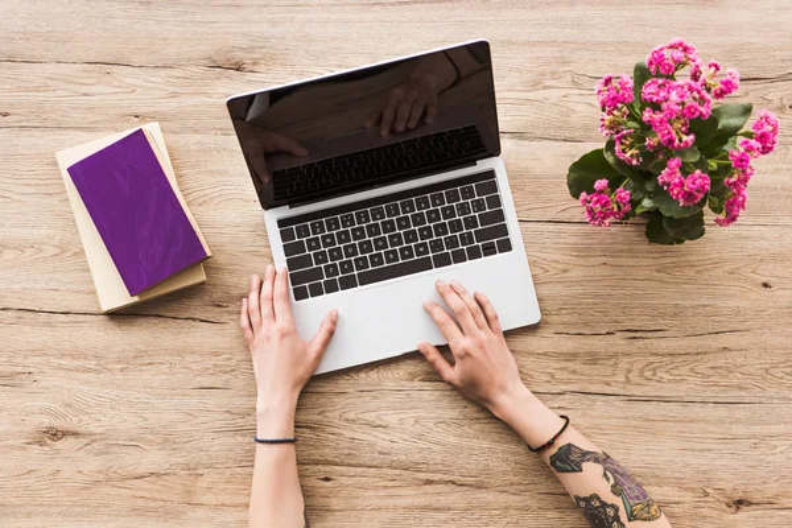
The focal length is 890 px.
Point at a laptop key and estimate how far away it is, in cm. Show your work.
Position in the image: (395, 271)
Edge pixels: (358, 279), (430, 262)
Size in the image = √((430 − 358)² + (279 − 262)²) = 74 px
True size ≈ 9.2 cm
Depth = focal length × true size / size in the image = 890 × 9.2 / 74 = 110.6 cm
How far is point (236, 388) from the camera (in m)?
1.129
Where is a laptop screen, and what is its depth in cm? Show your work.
Position in the image: (370, 126)
Edge pixels: (243, 152), (494, 97)
Size in the image = √((494 − 243)² + (152 − 97)²) = 257 px
True size ≈ 28.5 cm
Depth = focal length × true size / size in the image = 890 × 28.5 / 257 = 98.7 cm
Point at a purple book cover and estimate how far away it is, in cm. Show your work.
Position in the image: (136, 213)
Edge pixels: (104, 148), (169, 276)
Size in the image = √((169 − 104)² + (276 − 148)²) = 144 px
True size ≈ 17.7 cm
Depth = focal length × true size / size in the image = 890 × 17.7 / 144 = 109.4 cm
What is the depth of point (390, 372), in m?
1.120
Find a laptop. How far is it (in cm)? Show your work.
Position in the image: (386, 197)
Edge pixels: (349, 70), (428, 339)
Size in the image = √((428 − 349)² + (339 − 70)²) = 280 px
True size ≈ 34.5 cm
Depth = focal length × true size / size in the image = 890 × 34.5 / 280 = 109.7 cm
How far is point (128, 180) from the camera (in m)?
1.100
